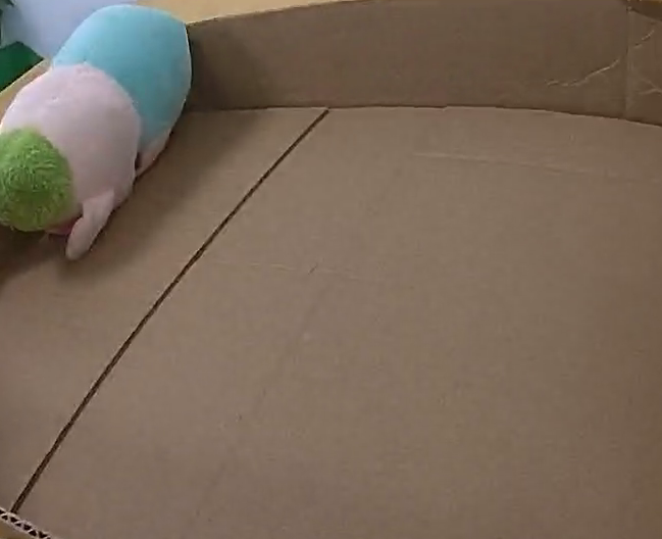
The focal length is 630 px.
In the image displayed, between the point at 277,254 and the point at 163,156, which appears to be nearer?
the point at 277,254

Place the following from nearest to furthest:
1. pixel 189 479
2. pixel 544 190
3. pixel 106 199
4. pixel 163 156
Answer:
1. pixel 189 479
2. pixel 544 190
3. pixel 106 199
4. pixel 163 156

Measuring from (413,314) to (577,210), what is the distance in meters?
0.100

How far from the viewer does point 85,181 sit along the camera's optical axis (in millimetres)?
340

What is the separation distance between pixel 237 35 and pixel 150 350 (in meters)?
0.252

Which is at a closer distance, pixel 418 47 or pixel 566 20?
pixel 566 20

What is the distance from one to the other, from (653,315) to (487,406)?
8.1 cm

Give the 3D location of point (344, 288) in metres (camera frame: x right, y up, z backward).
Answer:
(0.006, -0.008, -0.281)

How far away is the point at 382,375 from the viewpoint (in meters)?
0.238

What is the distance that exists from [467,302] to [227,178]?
191 millimetres

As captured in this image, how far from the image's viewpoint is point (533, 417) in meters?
0.207

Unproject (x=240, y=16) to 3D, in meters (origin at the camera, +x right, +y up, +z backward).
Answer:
(-0.068, 0.182, -0.420)

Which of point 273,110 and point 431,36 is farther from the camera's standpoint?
point 273,110

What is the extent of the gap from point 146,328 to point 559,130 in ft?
0.825

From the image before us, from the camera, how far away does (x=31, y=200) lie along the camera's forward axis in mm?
317

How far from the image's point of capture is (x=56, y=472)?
9.67 inches

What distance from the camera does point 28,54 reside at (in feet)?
4.118

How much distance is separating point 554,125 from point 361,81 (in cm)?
13.2

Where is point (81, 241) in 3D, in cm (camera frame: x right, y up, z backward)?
(-14.9, 2.2, -35.5)

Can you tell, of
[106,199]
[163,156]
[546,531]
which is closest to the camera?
[546,531]

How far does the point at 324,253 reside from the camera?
30.3cm

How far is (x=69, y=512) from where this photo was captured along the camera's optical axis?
0.228 metres

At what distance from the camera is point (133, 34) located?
14.59 inches
